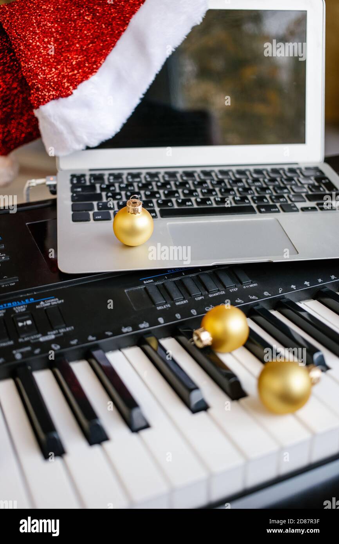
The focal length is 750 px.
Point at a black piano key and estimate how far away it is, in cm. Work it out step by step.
Pixel: (38, 413)
Endpoints: (20, 368), (55, 456)
Size in the image = √((55 - 20)² + (456 - 368)²) = 95 px
True size ≈ 6.3 cm
Depth = focal length · true size / size in the image = 750 · 6.3 / 95 = 49.7 cm
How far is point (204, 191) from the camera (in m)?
0.72
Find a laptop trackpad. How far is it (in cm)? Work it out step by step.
Pixel: (233, 239)
Endpoints: (171, 236), (291, 242)
Size in the image = √((291 - 171)² + (242 - 236)²) = 120 px
True size ≈ 10.5 cm
Depth = focal length · true size / size in the image = 750 · 10.5 / 120 = 65.6 cm
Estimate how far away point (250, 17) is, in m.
0.76
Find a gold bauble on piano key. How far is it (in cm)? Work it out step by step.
Pixel: (286, 385)
Endpoints: (259, 397), (320, 370)
Size in the image = √((320 - 259)² + (397 - 370)²) = 67 px
True size ≈ 4.4 cm
Depth = focal length · true size / size in the image = 750 · 4.4 / 67 = 49.3 cm
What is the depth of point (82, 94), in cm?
72.7
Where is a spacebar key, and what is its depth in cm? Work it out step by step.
Pixel: (206, 211)
Endpoints: (160, 213), (255, 210)
Size in the image = √((255 - 160)² + (213 - 210)²) = 95 px
True size ≈ 8.6 cm
Depth = focal length · true size / size in the image = 750 · 8.6 / 95 = 67.9 cm
